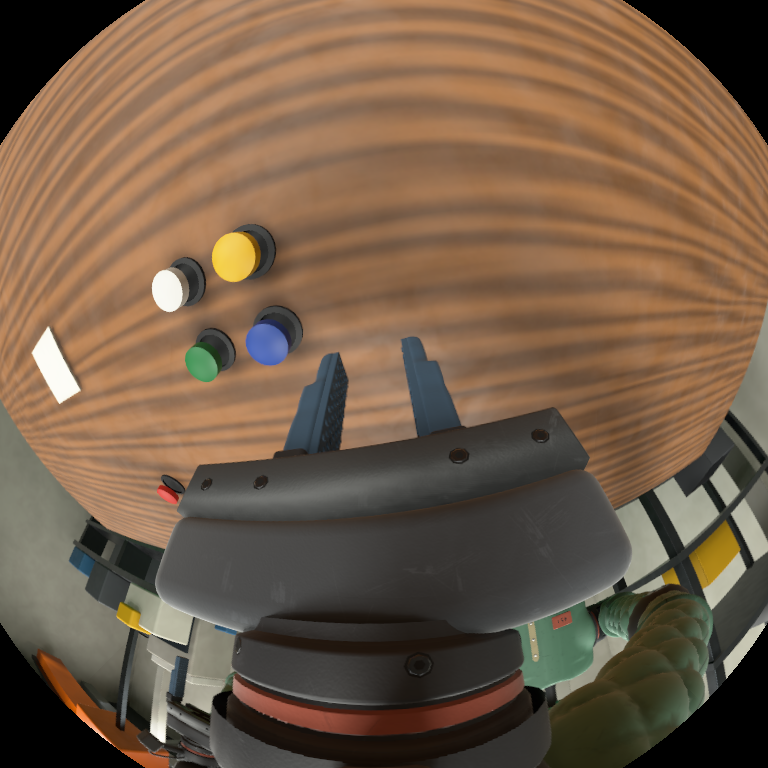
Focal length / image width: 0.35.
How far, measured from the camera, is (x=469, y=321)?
18.3cm

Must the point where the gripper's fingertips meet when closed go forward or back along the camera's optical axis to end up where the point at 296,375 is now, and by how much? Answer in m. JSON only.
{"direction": "forward", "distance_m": 0.053}

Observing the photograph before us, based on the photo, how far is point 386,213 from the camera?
0.466 feet

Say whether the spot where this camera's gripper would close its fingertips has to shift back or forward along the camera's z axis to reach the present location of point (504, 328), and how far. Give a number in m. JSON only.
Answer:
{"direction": "forward", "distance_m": 0.034}

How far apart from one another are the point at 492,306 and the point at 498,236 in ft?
0.164

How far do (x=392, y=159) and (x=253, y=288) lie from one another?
4.85 inches

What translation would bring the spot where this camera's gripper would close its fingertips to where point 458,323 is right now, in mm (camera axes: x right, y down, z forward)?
(58, -29, 32)

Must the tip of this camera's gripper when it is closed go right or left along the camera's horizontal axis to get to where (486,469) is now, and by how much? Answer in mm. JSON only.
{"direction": "right", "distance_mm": 28}

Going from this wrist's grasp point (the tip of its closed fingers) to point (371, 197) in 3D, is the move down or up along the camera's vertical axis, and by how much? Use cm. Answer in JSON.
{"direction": "up", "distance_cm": 9.8}

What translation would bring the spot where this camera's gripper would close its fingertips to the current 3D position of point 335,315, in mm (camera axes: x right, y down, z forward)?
(-27, -33, 27)

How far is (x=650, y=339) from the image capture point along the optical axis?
187mm

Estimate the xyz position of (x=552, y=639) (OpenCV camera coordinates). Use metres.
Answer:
(0.456, 0.691, 0.398)

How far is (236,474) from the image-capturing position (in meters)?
0.067

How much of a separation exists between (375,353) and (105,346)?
28.7 cm

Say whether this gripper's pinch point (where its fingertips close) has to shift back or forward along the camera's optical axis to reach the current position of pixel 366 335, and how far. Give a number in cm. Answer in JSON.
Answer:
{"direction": "forward", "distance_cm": 3.6}

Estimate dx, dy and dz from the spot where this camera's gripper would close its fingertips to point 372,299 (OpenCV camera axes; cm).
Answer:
(-0.2, -4.2, 2.2)

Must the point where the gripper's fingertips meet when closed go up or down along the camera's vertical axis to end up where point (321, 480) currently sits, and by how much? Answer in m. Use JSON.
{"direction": "down", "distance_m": 0.036}

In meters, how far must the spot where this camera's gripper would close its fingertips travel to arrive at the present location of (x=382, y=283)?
0.054

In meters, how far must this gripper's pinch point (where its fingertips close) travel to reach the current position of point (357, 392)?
0.068

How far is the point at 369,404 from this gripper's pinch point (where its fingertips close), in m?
0.077
